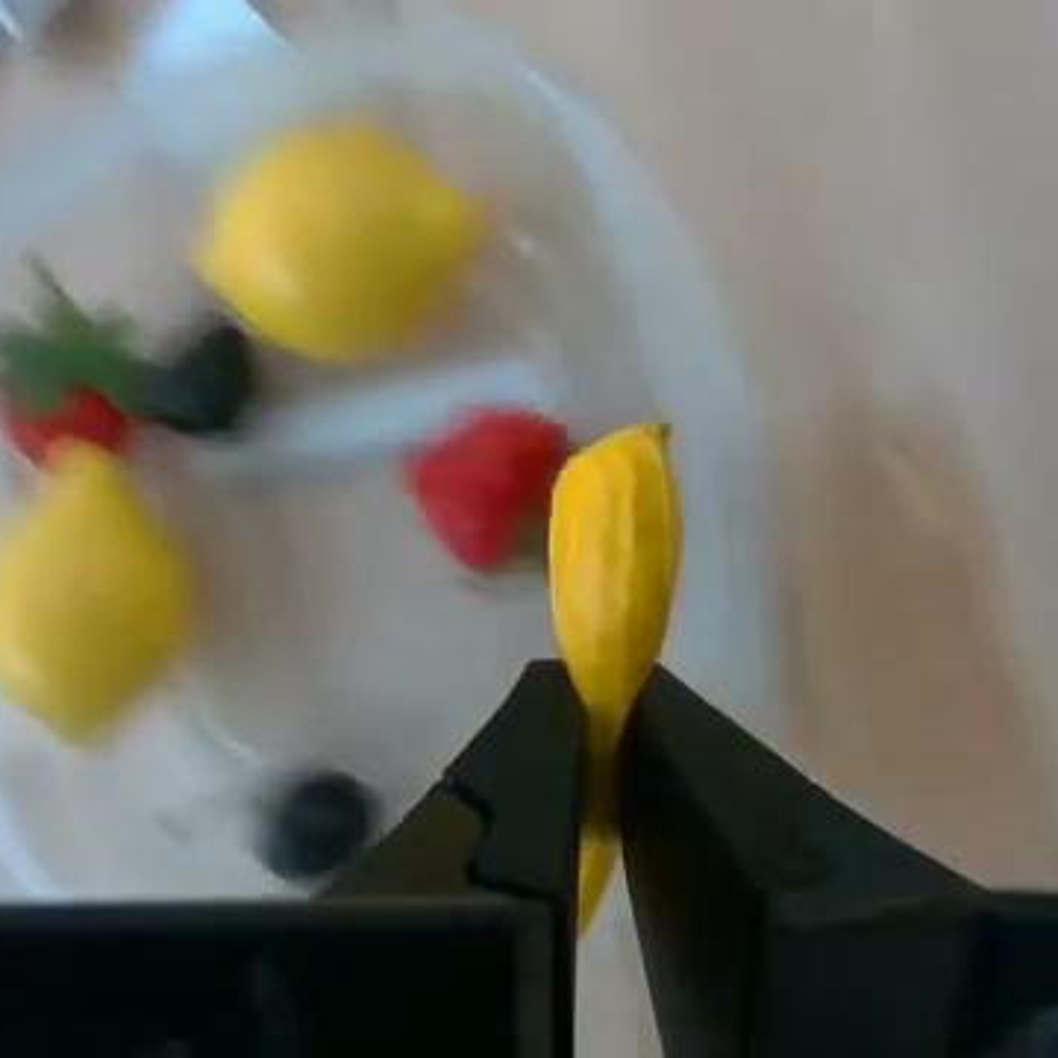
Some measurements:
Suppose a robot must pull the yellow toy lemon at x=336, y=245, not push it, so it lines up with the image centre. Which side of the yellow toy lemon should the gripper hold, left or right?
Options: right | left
right
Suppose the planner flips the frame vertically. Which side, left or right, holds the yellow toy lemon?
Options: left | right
left
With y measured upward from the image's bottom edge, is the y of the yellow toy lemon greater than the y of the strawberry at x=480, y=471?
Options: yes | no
yes
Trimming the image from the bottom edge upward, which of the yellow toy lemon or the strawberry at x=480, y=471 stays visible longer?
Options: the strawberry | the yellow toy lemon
the yellow toy lemon
